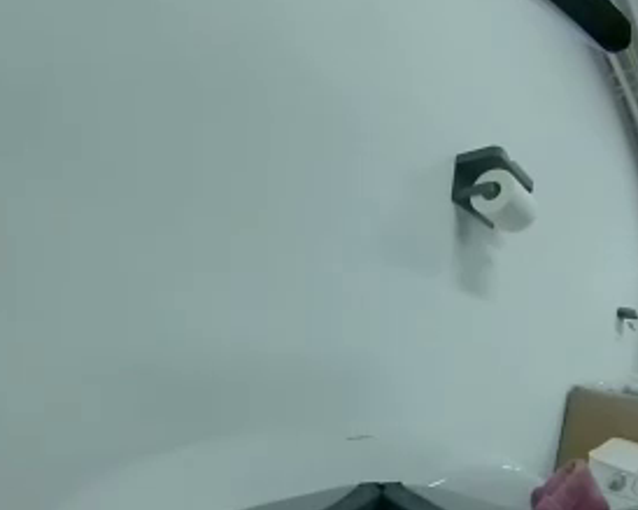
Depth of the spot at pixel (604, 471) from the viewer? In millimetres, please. approx. 584 millimetres
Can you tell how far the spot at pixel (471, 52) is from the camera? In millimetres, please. approx. 742 millimetres
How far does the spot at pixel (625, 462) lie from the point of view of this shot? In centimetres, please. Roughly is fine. approx. 59 centimetres
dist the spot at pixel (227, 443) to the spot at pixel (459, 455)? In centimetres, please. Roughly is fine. approx. 51 centimetres
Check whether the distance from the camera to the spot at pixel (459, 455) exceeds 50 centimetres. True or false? true
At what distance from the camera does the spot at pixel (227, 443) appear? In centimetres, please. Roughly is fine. approx. 37 centimetres
